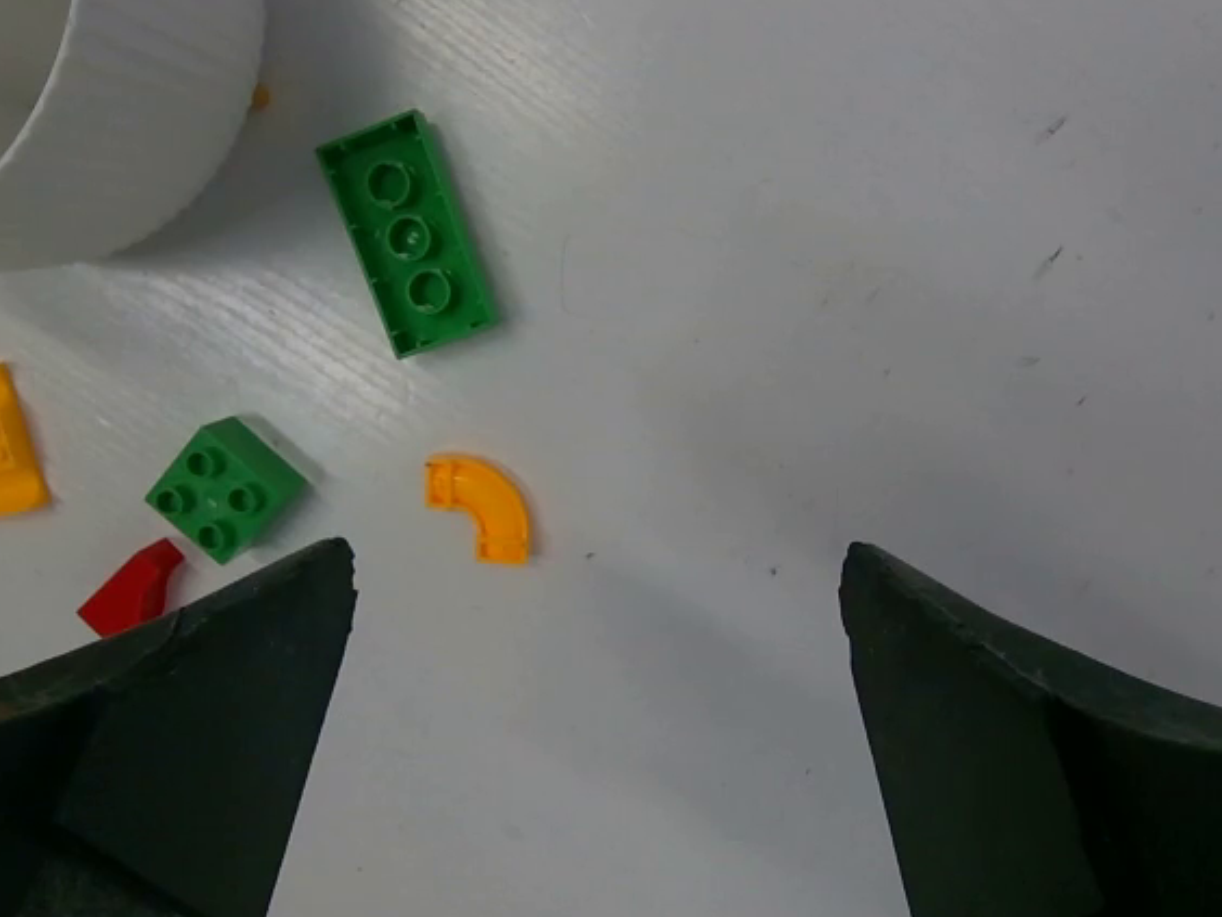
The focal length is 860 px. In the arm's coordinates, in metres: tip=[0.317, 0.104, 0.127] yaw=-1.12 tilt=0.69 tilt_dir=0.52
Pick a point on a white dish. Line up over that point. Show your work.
White dish: pixel (111, 92)
Going straight down, the gripper lands at: (635, 443)
Offset right in the picture ≈ -0.107 m
Offset up in the picture ≈ 0.089 m
Picture right, in the arm's axes = (cos(yaw), sin(yaw)) = (cos(-1.12), sin(-1.12)) = (0.436, -0.900)
Picture up, in the arm's axes = (-sin(yaw), cos(yaw)) = (0.900, 0.436)
Move = offset right × picture right + offset up × picture up = -0.107 × (0.436, -0.900) + 0.089 × (0.900, 0.436) = (0.033, 0.135) m
Target = tip + move = (0.317, 0.104) + (0.033, 0.135) = (0.350, 0.239) m
Distance to move = √(0.033² + 0.135²) = 0.139 m
Already lined up (within 0.02 m)? 0.139 ≥ 0.02, so no
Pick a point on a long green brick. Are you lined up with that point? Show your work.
Long green brick: pixel (408, 233)
Going straight down, the gripper lands at: (635, 443)
Offset right in the picture ≈ -0.066 m
Offset up in the picture ≈ 0.063 m
Picture right, in the arm's axes = (cos(yaw), sin(yaw)) = (cos(-1.12), sin(-1.12)) = (0.436, -0.900)
Picture up, in the arm's axes = (-sin(yaw), cos(yaw)) = (0.900, 0.436)
Move = offset right × picture right + offset up × picture up = -0.066 × (0.436, -0.900) + 0.063 × (0.900, 0.436) = (0.028, 0.087) m
Target = tip + move = (0.317, 0.104) + (0.028, 0.087) = (0.345, 0.191) m
Distance to move = √(0.028² + 0.087²) = 0.091 m
Lined up (within 0.02 m)? 0.091 ≥ 0.02, so no
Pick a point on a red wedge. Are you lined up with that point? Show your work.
Red wedge: pixel (133, 586)
Going straight down, the gripper lands at: (635, 443)
Offset right in the picture ≈ -0.160 m
Offset up in the picture ≈ -0.045 m
Picture right, in the arm's axes = (cos(yaw), sin(yaw)) = (cos(-1.12), sin(-1.12)) = (0.436, -0.900)
Picture up, in the arm's axes = (-sin(yaw), cos(yaw)) = (0.900, 0.436)
Move = offset right × picture right + offset up × picture up = -0.160 × (0.436, -0.900) + (-0.045) × (0.900, 0.436) = (-0.110, 0.124) m
Target = tip + move = (0.317, 0.104) + (-0.110, 0.124) = (0.207, 0.228) m
Distance to move = √((-0.110)² + 0.124²) = 0.166 m
Lined up (within 0.02 m)? 0.166 ≥ 0.02, so no
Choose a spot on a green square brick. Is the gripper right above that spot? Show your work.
Green square brick: pixel (228, 488)
Going straight down, the gripper lands at: (635, 443)
Offset right in the picture ≈ -0.121 m
Offset up in the picture ≈ -0.011 m
Picture right, in the arm's axes = (cos(yaw), sin(yaw)) = (cos(-1.12), sin(-1.12)) = (0.436, -0.900)
Picture up, in the arm's axes = (-sin(yaw), cos(yaw)) = (0.900, 0.436)
Move = offset right × picture right + offset up × picture up = -0.121 × (0.436, -0.900) + (-0.011) × (0.900, 0.436) = (-0.063, 0.104) m
Target = tip + move = (0.317, 0.104) + (-0.063, 0.104) = (0.254, 0.208) m
Distance to move = √((-0.063)² + 0.104²) = 0.122 m
Lined up (within 0.02 m)? 0.122 ≥ 0.02, so no
